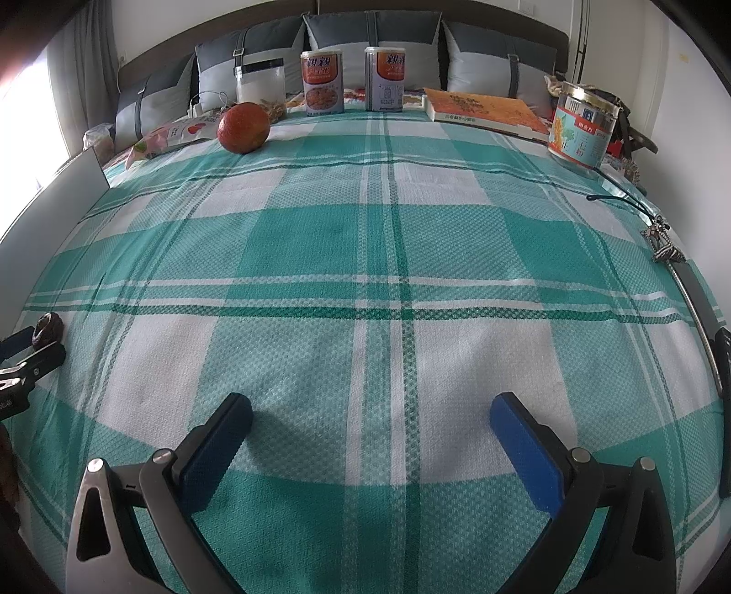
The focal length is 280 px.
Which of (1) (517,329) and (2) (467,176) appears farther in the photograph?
(2) (467,176)

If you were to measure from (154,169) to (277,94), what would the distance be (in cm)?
23.3

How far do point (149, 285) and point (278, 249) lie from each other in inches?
3.95

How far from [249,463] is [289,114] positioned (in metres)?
0.516

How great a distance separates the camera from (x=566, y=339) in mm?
124

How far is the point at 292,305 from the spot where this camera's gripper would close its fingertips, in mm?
58

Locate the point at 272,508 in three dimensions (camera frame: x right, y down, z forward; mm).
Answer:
(-37, 73, 83)

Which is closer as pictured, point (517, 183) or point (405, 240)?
point (405, 240)

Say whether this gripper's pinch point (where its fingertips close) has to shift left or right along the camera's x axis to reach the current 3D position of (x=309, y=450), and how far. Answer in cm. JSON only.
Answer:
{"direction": "left", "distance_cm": 2.4}

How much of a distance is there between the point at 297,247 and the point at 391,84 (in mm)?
364

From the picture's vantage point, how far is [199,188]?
22.9 cm

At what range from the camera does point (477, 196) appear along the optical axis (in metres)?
0.202

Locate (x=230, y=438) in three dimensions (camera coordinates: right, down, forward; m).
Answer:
(-0.050, 0.044, 0.085)

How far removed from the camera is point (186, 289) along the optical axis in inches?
5.81

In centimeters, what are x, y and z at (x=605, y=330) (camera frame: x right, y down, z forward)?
(14.2, 1.0, 12.5)

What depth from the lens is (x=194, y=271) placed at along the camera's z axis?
0.156 meters

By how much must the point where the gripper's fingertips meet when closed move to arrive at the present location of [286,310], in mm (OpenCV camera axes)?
(-43, -38, 9)

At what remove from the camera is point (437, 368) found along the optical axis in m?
0.118

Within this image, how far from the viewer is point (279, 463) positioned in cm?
9.4

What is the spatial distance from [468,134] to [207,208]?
0.333 m

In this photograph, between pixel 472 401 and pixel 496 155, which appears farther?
pixel 496 155

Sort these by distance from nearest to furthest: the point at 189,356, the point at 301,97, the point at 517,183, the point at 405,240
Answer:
the point at 189,356 → the point at 405,240 → the point at 517,183 → the point at 301,97

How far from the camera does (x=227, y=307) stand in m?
0.139

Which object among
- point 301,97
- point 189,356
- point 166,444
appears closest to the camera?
point 166,444

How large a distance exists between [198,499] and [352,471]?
0.057m

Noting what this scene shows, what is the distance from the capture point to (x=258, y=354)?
0.123m

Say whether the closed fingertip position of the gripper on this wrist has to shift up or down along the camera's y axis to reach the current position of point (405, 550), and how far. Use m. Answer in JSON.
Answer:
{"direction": "down", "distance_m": 0.048}
